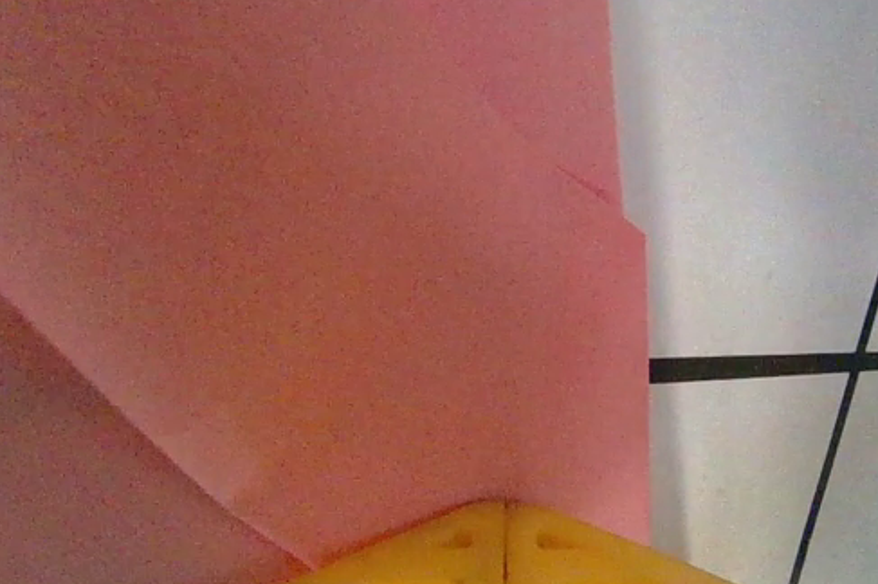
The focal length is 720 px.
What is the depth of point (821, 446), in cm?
13.9
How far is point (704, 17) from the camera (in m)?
0.092
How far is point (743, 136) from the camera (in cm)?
10.3
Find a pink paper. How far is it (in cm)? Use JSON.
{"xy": [195, 141], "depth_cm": 6.0}
